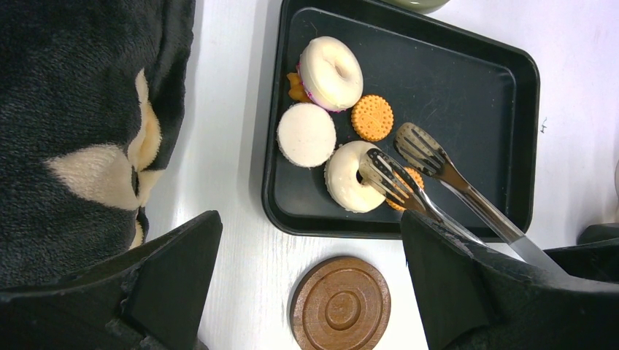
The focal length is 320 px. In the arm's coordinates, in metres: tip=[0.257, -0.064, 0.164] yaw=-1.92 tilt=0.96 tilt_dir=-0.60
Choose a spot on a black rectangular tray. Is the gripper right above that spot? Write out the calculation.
Black rectangular tray: at (456, 80)
Going straight down, the gripper lands at: (260, 202)
Offset right in the picture ~ 0.243 m
Offset up in the picture ~ 0.143 m
Picture right, in the arm's axes = (cos(yaw), sin(yaw)) = (cos(-1.92), sin(-1.92)) = (-0.342, -0.940)
Picture up, in the arm's axes = (-sin(yaw), cos(yaw)) = (0.940, -0.342)
Move = offset right * picture right + offset up * picture up = 0.243 * (-0.342, -0.940) + 0.143 * (0.940, -0.342) = (0.051, -0.277) m
Goal = tip + move = (0.257, -0.064) + (0.051, -0.277) = (0.308, -0.341) m
Length of the move = sqrt(0.051**2 + (-0.277)**2) = 0.282 m
Lined up (within 0.02 m)? 0.282 >= 0.02, so no
